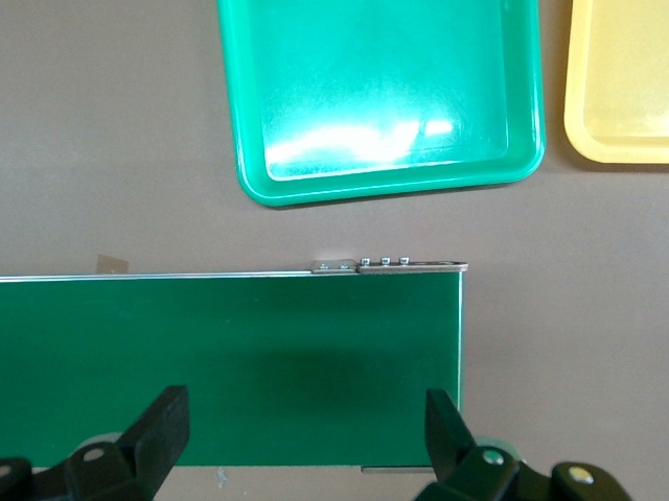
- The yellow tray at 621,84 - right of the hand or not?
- Yes.
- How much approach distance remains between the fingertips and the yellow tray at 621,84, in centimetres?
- 19.3 cm.
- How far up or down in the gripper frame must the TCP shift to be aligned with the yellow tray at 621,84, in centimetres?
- Up 18.0 cm.
